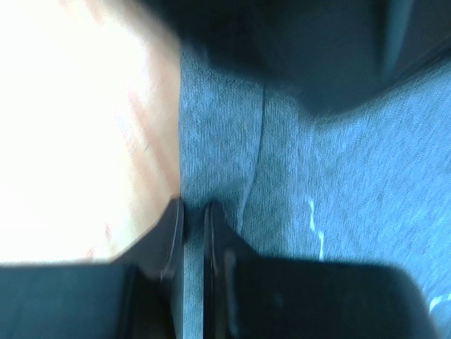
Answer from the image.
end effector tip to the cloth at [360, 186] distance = 9.9cm
